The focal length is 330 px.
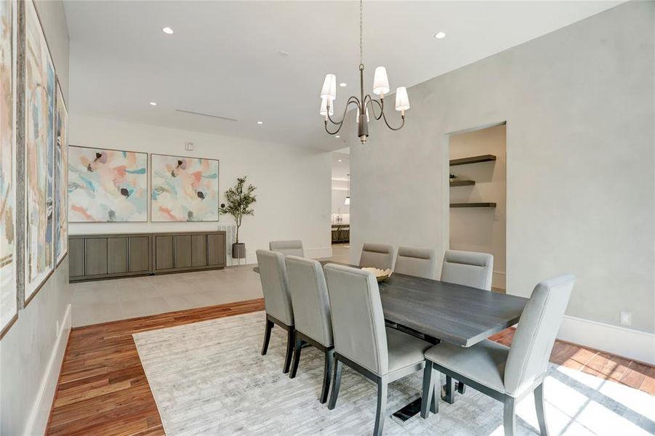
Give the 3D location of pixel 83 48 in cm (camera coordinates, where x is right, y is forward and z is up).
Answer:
(-264, 358, 184)

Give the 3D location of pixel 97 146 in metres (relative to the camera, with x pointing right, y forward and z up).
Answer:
(-4.33, 6.23, 1.35)

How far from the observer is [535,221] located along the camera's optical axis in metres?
3.57

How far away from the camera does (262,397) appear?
7.55 feet

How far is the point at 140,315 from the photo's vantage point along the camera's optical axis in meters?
4.14

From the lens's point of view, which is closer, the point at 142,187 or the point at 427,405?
the point at 427,405

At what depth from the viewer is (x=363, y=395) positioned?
2.29 m

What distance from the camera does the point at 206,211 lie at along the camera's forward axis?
7367 millimetres

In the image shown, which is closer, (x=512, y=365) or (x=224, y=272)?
(x=512, y=365)

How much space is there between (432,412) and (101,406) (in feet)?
7.12

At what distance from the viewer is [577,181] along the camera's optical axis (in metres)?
3.26

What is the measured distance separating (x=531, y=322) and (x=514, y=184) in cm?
264

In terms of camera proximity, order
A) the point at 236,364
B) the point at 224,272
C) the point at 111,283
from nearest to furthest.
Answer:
the point at 236,364
the point at 111,283
the point at 224,272

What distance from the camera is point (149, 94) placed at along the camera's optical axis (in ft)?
16.3

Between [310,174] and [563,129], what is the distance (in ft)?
21.1

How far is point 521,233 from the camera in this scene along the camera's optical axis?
3691 millimetres

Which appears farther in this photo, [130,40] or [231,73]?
[231,73]

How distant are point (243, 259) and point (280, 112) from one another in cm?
374

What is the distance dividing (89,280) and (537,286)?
6938mm

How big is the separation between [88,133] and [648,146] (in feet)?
26.2

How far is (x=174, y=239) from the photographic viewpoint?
6.75m

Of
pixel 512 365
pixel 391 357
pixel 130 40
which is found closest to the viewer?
pixel 512 365

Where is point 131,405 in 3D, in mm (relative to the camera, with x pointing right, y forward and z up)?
(-1319, 2219, -1257)
